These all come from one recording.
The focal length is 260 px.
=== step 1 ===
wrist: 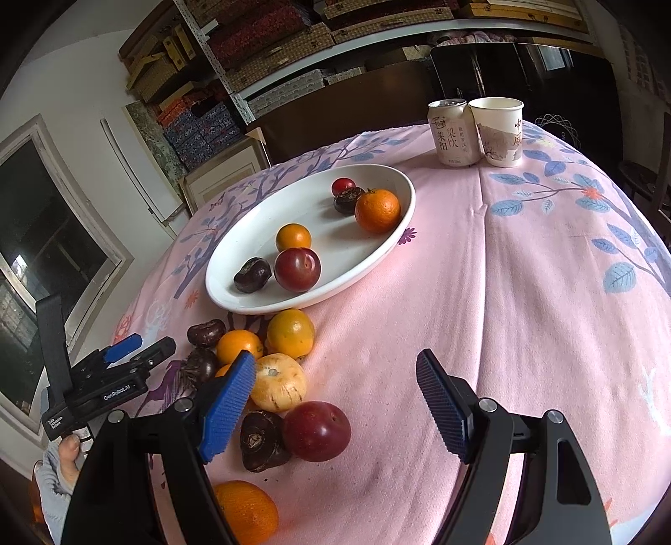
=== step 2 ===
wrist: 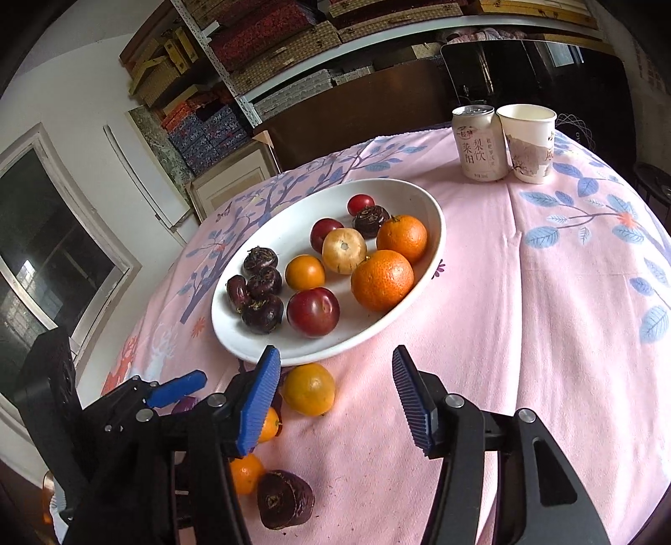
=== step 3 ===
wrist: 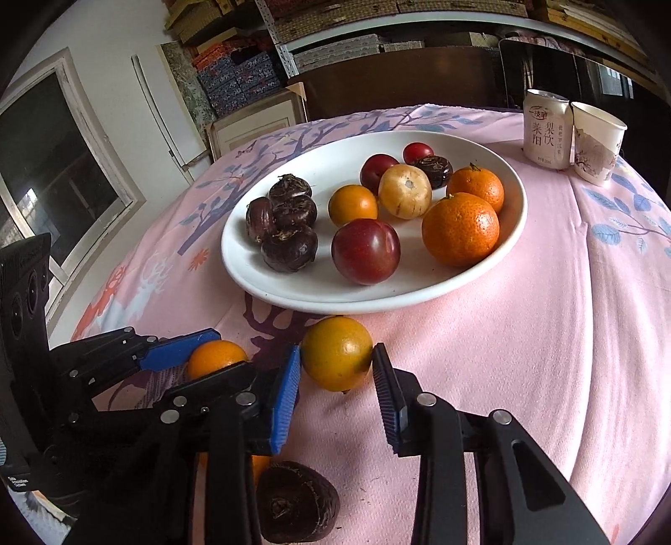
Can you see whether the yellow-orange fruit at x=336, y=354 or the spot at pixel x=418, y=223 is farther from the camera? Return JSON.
{"value": "spot at pixel x=418, y=223"}

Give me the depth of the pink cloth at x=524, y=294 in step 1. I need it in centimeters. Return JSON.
{"value_cm": 15.0}

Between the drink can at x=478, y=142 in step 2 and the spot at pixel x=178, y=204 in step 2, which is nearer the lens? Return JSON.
{"value": "drink can at x=478, y=142 in step 2"}

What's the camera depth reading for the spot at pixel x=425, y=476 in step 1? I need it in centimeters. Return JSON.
{"value_cm": 10.6}

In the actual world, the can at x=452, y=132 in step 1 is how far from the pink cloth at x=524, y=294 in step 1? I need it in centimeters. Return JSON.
{"value_cm": 23.0}

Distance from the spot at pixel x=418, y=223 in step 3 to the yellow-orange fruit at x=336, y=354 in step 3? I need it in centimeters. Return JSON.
{"value_cm": 12.6}

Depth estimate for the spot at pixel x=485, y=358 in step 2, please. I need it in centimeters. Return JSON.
{"value_cm": 14.5}

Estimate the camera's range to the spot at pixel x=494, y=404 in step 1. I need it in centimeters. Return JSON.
{"value_cm": 6.8}

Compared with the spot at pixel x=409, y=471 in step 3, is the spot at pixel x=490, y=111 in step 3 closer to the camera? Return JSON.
{"value": false}

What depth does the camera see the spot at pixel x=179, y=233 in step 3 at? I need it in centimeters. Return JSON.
{"value_cm": 33.8}

